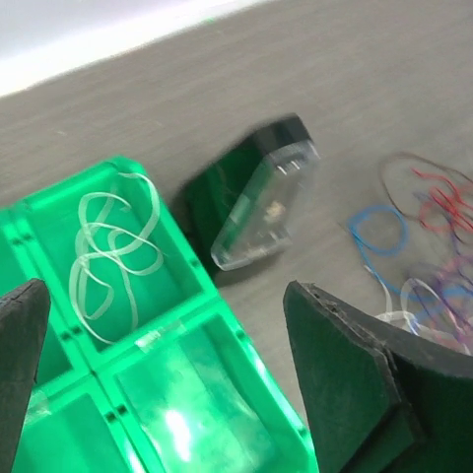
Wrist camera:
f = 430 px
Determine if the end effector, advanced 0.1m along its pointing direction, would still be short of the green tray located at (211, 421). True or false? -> false
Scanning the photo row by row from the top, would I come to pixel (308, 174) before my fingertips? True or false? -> true
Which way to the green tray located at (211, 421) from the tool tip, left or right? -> right
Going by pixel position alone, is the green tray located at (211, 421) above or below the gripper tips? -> below
